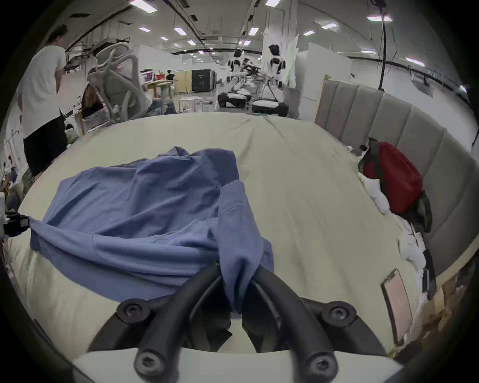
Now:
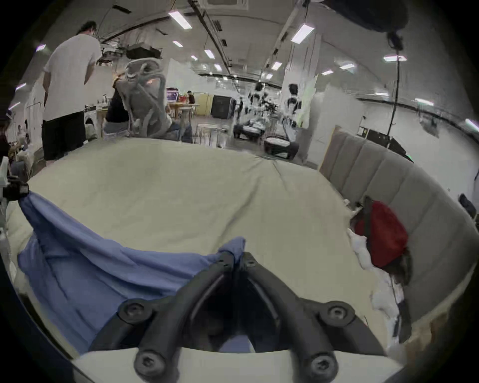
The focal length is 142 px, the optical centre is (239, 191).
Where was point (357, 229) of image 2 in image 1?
[368, 172]
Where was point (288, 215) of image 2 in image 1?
[291, 160]
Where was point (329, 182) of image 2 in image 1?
[326, 132]
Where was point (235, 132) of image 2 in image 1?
[220, 101]
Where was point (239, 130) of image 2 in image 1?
[224, 99]
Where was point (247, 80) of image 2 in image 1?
[224, 50]
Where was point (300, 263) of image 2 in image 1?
[317, 208]
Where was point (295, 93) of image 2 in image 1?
[277, 53]
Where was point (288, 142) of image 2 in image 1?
[277, 103]
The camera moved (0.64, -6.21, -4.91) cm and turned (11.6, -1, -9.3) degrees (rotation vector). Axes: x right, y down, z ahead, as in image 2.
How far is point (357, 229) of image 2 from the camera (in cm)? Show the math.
Same point in image 1: (368, 172)
Lens distortion: too large to triangulate
Depth ≈ 40.1 cm
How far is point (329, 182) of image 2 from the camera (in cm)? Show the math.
Same point in image 1: (326, 132)
Lens distortion: too large to triangulate
Depth ≈ 80.0 cm
